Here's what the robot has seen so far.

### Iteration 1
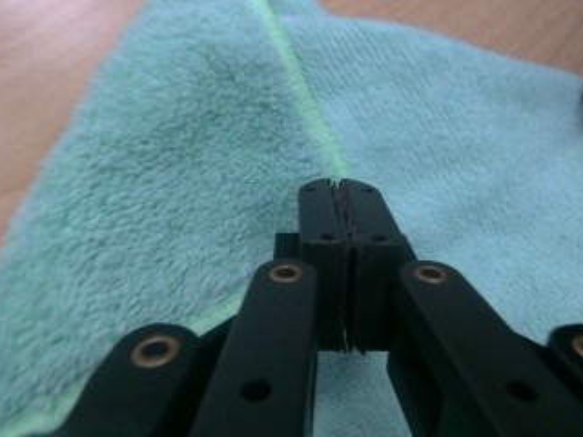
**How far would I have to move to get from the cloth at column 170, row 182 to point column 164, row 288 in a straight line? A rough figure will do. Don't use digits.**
Three centimetres.

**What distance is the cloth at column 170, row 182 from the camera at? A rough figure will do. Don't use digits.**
Eleven centimetres.

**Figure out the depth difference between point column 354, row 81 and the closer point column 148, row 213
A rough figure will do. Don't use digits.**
Three centimetres.


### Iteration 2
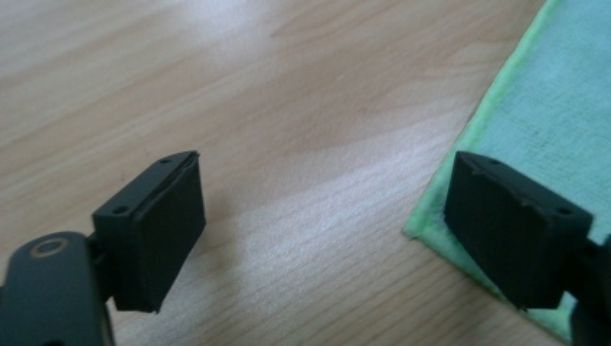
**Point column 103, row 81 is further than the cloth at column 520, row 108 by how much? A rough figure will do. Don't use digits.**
Two centimetres.

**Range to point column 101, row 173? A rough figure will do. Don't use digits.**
Eleven centimetres.

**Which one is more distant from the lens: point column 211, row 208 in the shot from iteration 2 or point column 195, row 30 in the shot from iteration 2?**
Point column 195, row 30 in the shot from iteration 2.


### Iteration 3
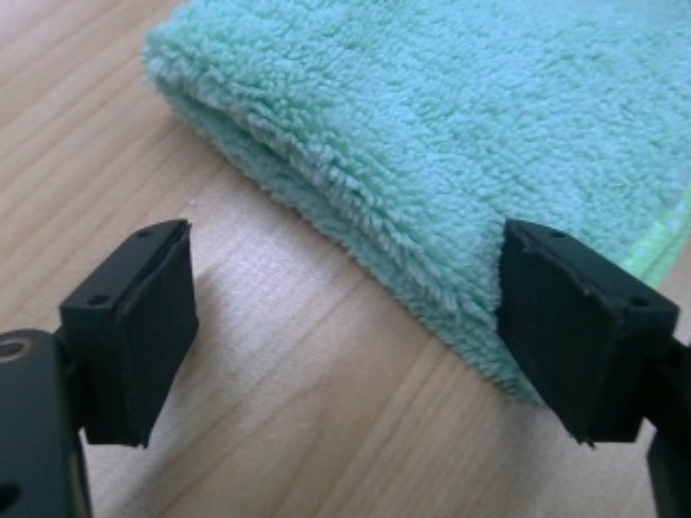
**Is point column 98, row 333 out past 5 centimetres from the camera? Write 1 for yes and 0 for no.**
1

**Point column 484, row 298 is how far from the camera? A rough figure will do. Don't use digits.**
Nine centimetres.

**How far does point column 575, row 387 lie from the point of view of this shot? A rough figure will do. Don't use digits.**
Seven centimetres.

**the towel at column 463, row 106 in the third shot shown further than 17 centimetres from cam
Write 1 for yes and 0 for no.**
0

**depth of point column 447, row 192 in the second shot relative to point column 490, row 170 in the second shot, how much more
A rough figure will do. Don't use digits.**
Two centimetres.

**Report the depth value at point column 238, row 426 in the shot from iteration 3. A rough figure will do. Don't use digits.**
Ten centimetres.

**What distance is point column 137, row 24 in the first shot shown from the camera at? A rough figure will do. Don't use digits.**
Fourteen centimetres.

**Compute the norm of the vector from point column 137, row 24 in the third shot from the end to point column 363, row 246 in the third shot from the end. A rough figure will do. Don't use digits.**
Eleven centimetres.

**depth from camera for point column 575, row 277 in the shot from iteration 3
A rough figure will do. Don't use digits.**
Seven centimetres.

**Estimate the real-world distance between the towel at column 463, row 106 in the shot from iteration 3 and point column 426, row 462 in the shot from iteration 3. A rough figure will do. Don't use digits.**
Eight centimetres.

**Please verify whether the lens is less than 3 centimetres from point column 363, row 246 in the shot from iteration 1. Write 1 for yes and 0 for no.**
0

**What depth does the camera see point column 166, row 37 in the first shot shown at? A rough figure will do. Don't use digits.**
Thirteen centimetres.

